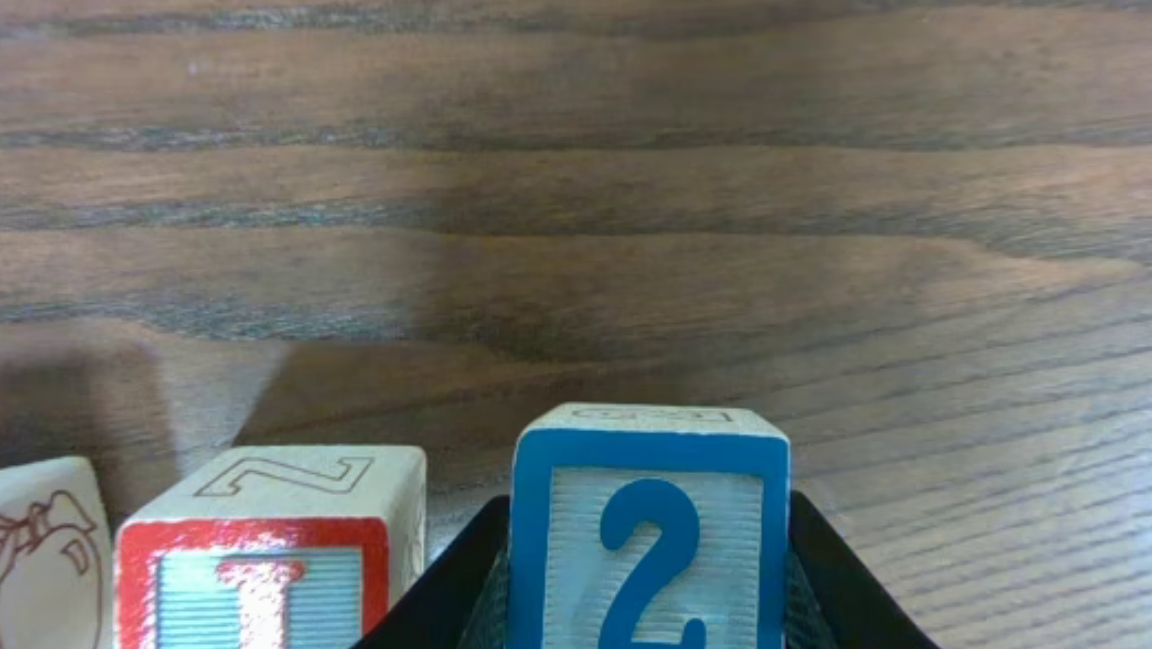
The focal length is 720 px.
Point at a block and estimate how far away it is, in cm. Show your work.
Pixel: (649, 486)
Edges: (512, 538), (785, 547)
Span in pixels = √((785 − 512)² + (547 − 538)²) = 273 px
Physical span ≈ 3.0 cm
Distance = focal length × physical span ÷ span in pixels = 720 × 3.0 ÷ 273 = 7.9 cm
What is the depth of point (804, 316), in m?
0.122
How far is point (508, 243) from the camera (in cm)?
11.4
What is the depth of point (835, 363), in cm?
12.4
